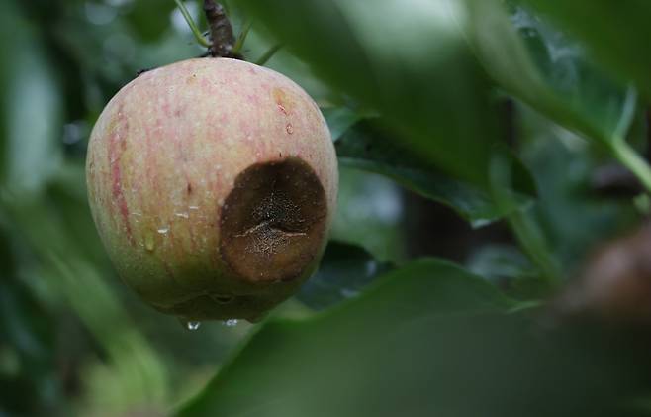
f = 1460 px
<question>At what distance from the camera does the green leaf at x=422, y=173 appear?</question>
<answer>48.3 centimeters</answer>
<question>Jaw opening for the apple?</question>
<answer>6.9 centimeters</answer>
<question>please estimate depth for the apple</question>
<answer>37.4 centimeters</answer>
